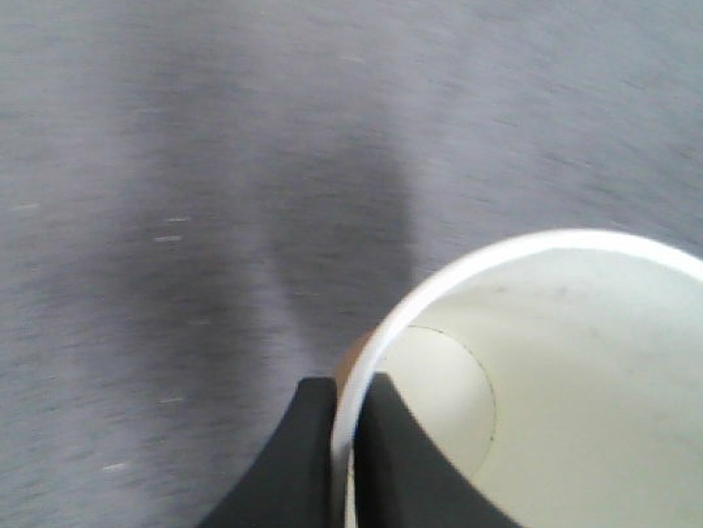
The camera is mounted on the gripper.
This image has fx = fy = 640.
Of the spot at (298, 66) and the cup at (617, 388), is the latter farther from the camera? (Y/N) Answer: N
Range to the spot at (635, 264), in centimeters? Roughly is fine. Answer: It's roughly 11cm from the lens.
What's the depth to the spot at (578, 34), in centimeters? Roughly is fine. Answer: I'd estimate 37cm.
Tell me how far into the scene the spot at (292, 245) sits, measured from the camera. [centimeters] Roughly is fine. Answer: 32cm.
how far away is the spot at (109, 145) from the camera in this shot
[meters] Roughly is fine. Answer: Close to 0.32m.
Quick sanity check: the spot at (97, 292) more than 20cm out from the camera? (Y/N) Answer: Y
